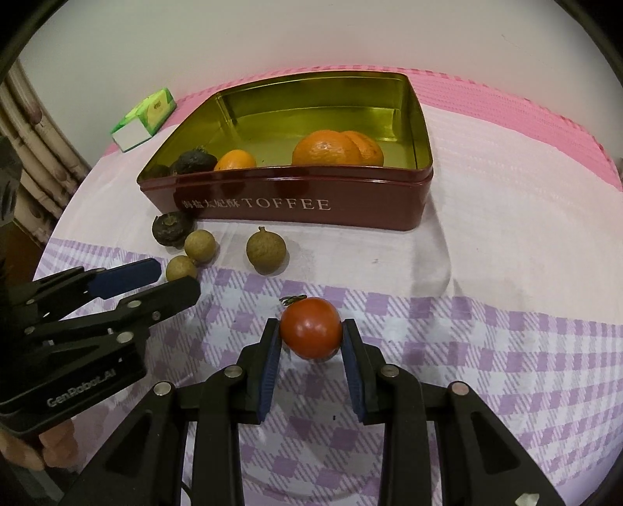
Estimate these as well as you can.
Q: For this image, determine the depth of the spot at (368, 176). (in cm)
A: About 11.7 centimetres from the camera.
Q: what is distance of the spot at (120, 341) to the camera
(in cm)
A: Close to 6.2 centimetres.
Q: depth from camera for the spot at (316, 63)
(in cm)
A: Somewhere near 31.9 centimetres.
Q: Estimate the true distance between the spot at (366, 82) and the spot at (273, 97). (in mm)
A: 113 millimetres
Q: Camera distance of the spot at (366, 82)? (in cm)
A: Maybe 19.6 centimetres.
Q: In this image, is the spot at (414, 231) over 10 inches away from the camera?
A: no
